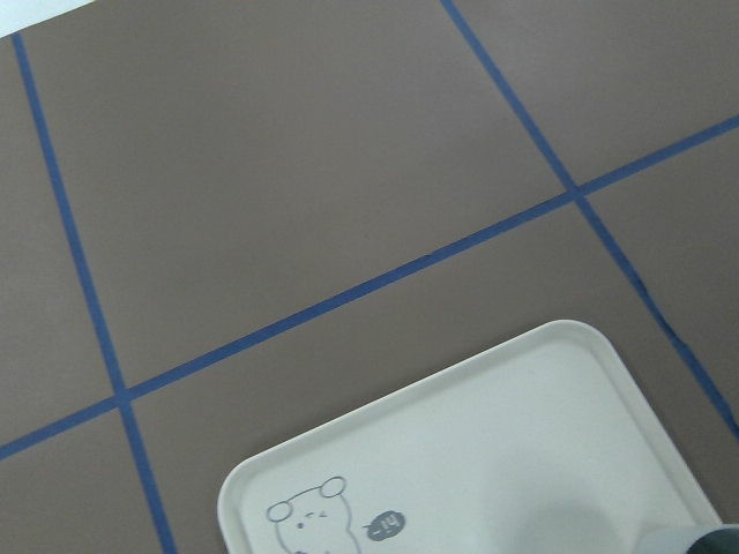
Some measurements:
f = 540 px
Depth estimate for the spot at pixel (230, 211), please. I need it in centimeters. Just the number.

46.3

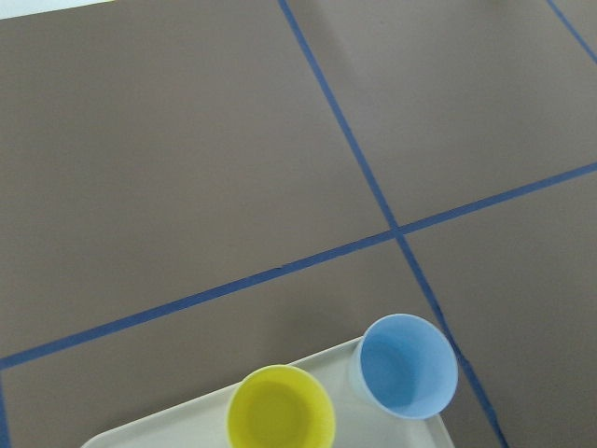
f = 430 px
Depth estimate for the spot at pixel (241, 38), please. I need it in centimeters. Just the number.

54.3

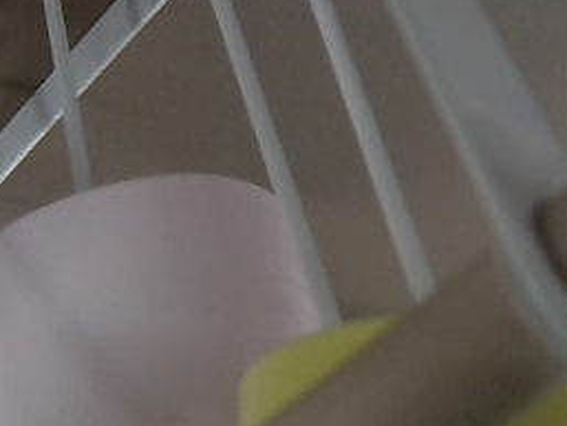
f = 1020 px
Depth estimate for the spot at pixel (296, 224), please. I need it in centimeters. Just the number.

21.3

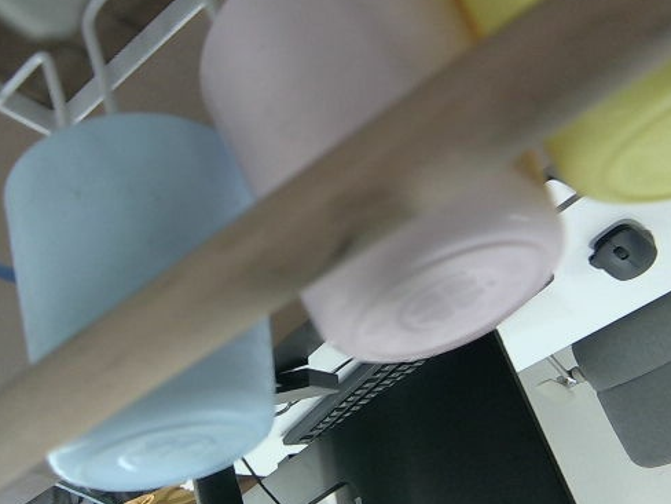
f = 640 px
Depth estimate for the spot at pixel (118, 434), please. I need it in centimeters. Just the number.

14.0

